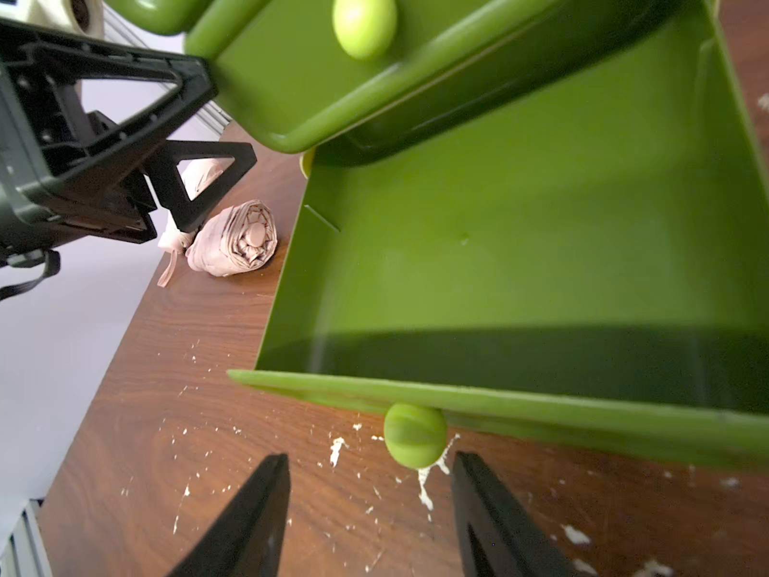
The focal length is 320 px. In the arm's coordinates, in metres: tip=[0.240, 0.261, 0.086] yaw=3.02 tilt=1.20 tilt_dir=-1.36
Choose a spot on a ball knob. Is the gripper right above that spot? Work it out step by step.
Ball knob: at (414, 434)
Going straight down, the gripper lands at: (458, 494)
Offset right in the picture ≈ 0.009 m, ignoring height (the point only appears left of the landing spot because of the viewpoint)
Offset up in the picture ≈ 0.013 m
Picture right, in the arm's axes = (cos(yaw), sin(yaw)) = (cos(3.02), sin(3.02)) = (-0.993, 0.121)
Picture up, in the arm's axes = (-sin(yaw), cos(yaw)) = (-0.121, -0.993)
Move = offset right × picture right + offset up × picture up = 0.009 × (-0.993, 0.121) + 0.013 × (-0.121, -0.993) = (-0.011, -0.012) m
Goal = tip + move = (0.240, 0.261) + (-0.011, -0.012) = (0.229, 0.249) m
Distance to move = √((-0.011)² + (-0.012)²) = 0.016 m
Lined up (within 0.02 m)? 0.016 < 0.02, so yes
